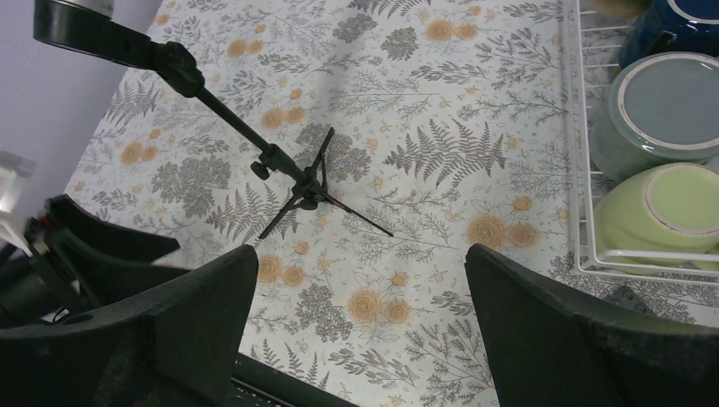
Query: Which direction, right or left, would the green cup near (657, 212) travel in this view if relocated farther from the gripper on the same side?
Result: right
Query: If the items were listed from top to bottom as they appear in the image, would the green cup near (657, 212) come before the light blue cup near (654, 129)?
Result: no
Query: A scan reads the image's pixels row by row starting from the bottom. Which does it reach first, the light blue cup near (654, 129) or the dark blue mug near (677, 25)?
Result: the light blue cup
